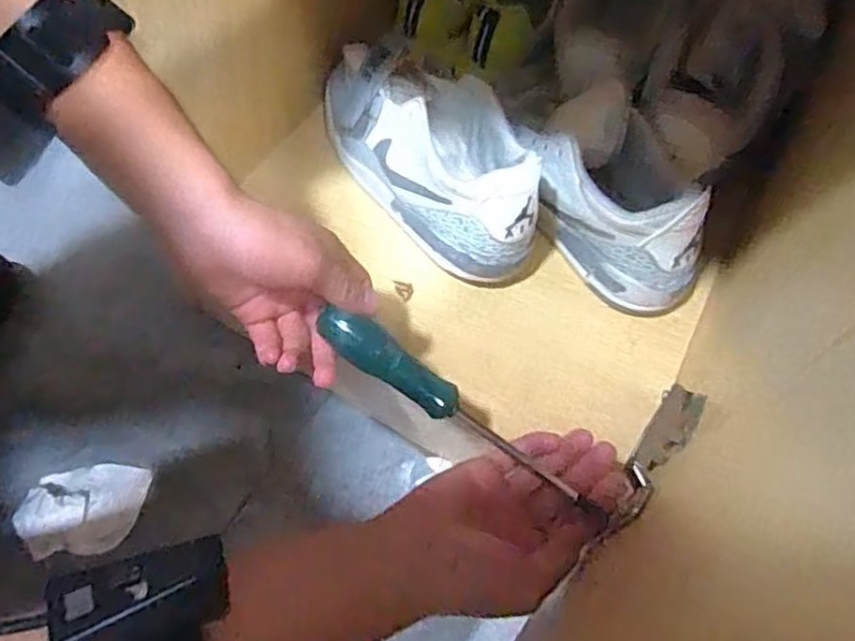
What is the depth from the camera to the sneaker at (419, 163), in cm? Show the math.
Opposite edges: (342, 53), (533, 250)
Actual size across the view ≈ 22.5 cm
Size in the image = √((533 − 342)² + (250 − 53)²) = 274 px
Focal length ≈ 680 px
Distance from the camera = focal length × actual size / size in the image = 680 × 22.5 / 274 = 55.8 cm
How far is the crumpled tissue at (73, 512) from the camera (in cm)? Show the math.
Opposite edges: (11, 521), (150, 491)
Actual size across the view ≈ 10.7 cm
Size in the image = √((150 − 11)² + (521 − 491)²) = 142 px
Distance from the camera = focal length × actual size / size in the image = 680 × 10.7 / 142 = 51.2 cm
